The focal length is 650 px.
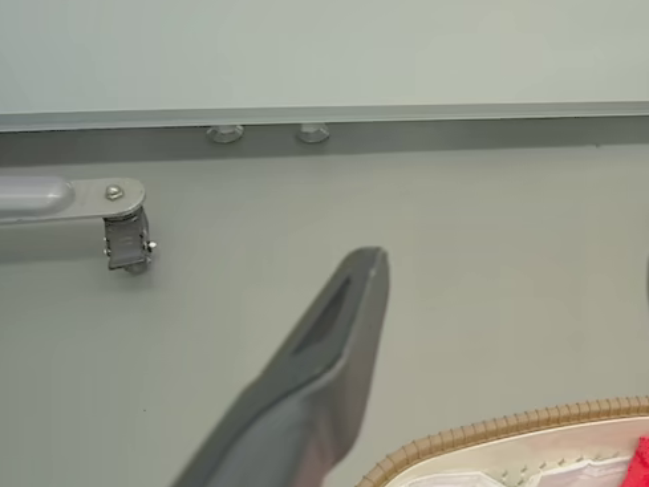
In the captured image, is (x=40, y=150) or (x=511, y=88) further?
(x=40, y=150)

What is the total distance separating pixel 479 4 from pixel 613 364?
1.212ft

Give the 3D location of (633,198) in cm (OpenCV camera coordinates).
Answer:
(35.5, -5.3, 69.3)

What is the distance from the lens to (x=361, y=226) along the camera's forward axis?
2.260ft

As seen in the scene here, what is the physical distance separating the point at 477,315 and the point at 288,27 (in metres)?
0.324

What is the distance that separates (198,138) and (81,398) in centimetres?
33.1

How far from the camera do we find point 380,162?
75.6 cm

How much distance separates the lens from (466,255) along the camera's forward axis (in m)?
0.651

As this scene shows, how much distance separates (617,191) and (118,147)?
56.4 cm

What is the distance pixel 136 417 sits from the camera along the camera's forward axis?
56.3 centimetres

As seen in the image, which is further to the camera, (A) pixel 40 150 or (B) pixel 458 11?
(A) pixel 40 150

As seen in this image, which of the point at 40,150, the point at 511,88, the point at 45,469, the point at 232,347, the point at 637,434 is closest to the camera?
the point at 637,434

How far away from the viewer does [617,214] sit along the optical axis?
67.7 cm

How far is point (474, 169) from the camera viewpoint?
74.2cm

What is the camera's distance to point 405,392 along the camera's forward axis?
555 millimetres

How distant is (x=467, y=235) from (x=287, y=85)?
0.238 meters

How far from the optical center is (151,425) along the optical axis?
557 millimetres

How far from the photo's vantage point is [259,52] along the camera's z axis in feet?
2.146

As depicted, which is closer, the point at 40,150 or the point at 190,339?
the point at 190,339

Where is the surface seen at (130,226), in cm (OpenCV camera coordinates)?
(-16.3, -1.6, 63.2)

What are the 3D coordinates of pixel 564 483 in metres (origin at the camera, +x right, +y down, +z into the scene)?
(0.150, 0.154, 0.391)

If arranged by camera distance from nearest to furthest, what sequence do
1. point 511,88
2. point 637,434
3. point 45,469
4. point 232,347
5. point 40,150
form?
point 637,434, point 45,469, point 232,347, point 511,88, point 40,150

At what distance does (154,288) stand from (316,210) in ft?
0.566
